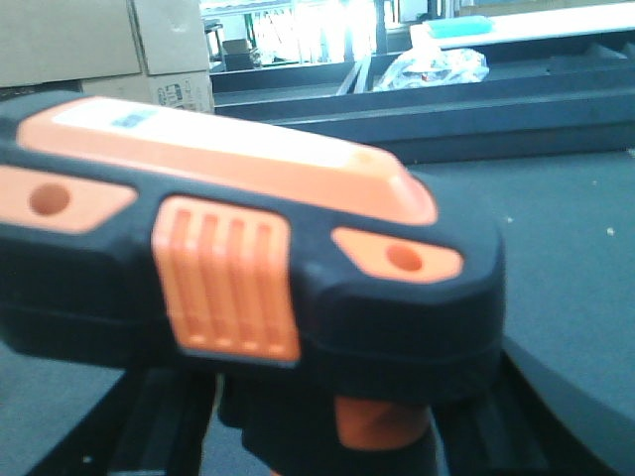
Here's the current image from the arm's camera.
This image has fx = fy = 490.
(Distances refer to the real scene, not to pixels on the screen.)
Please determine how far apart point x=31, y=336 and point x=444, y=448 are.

~7.5 cm

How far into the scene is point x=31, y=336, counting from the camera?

~7.2 cm

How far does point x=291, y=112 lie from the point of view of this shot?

~96.2 cm

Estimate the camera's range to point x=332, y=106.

~94.5 cm

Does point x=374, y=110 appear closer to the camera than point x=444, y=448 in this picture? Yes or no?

no

